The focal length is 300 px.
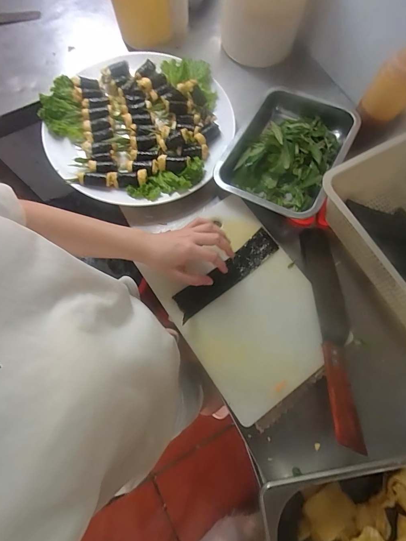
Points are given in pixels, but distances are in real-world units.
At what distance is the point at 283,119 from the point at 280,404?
0.523 meters

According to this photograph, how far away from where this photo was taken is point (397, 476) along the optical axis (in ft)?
1.288

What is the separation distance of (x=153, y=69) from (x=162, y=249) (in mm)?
403

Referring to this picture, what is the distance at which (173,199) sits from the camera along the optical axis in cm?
52.1

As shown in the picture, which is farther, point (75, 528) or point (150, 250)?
point (150, 250)

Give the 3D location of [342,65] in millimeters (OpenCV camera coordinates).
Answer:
(362, -535, 755)

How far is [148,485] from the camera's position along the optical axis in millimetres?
1120

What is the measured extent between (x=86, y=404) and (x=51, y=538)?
0.211 feet

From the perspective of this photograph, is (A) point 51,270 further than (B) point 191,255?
No

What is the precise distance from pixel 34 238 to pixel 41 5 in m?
0.773

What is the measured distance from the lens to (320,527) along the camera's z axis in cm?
39.0

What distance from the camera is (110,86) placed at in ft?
1.891

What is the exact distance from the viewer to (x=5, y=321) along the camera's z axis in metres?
0.217

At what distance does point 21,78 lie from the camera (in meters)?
0.658

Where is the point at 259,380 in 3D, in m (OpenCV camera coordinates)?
(0.082, 0.157, 0.441)

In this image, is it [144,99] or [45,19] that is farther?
[45,19]

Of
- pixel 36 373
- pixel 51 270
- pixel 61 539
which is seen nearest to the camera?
pixel 61 539

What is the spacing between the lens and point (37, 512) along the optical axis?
15.4cm

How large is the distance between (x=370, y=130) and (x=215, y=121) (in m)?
0.287

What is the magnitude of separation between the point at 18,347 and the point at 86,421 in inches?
2.64

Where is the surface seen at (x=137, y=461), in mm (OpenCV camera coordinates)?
(-70, 206, 341)

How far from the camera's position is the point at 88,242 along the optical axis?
43.4cm

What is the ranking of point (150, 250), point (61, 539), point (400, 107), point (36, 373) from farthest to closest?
1. point (400, 107)
2. point (150, 250)
3. point (36, 373)
4. point (61, 539)
